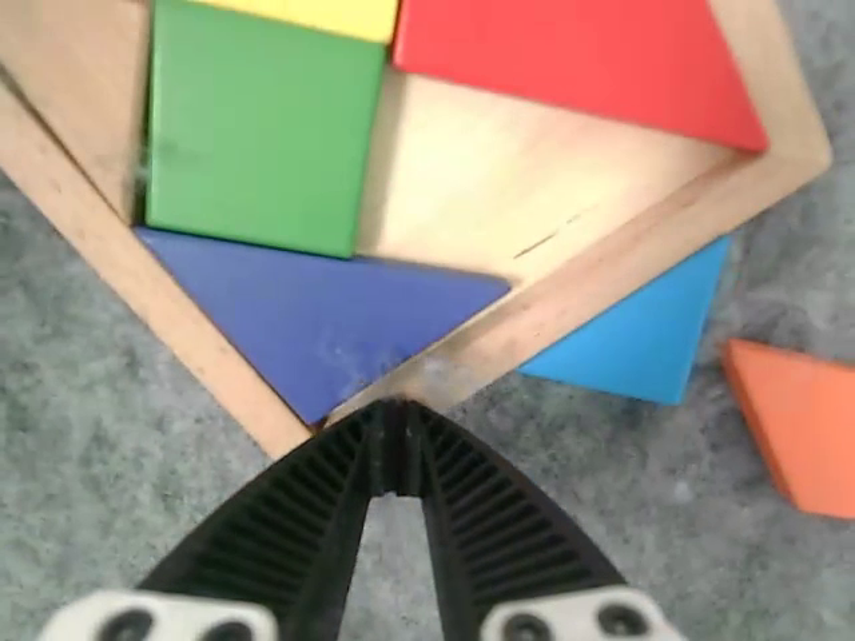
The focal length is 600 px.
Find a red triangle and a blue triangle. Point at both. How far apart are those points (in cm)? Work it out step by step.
Red triangle: at (575, 55), depth ≈ 10.2 cm
Blue triangle: at (322, 307), depth ≈ 11.2 cm
Difference in the image plane ≈ 6.1 cm
Depth difference = 11.2 - 10.2 = 1.0 cm
Distance = √(difference in the image plane² + depth difference²) = √(6.1² + 1.0²) = 6.2 cm
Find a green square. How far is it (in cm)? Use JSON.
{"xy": [255, 127], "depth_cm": 10.1}
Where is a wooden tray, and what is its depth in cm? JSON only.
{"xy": [588, 283], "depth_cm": 11.7}
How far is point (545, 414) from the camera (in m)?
0.132
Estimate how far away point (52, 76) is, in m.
0.096
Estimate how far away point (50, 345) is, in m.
0.118
